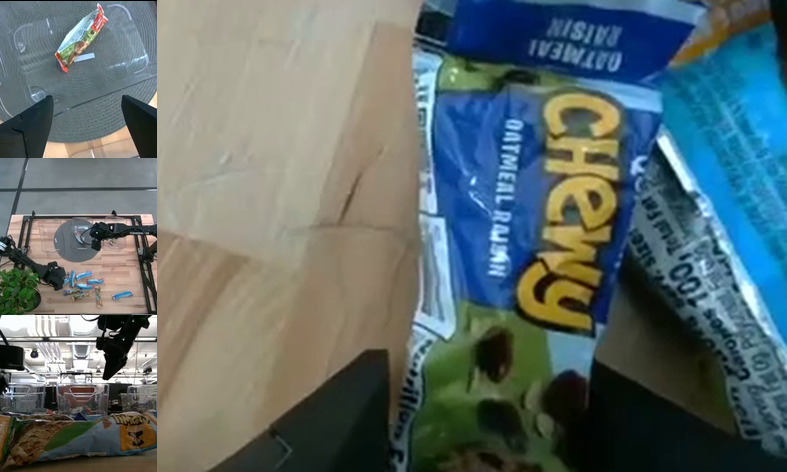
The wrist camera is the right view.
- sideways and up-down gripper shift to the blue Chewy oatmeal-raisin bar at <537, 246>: Right: 0.2in, up: 1.1in
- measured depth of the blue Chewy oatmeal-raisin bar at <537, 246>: 3.3in
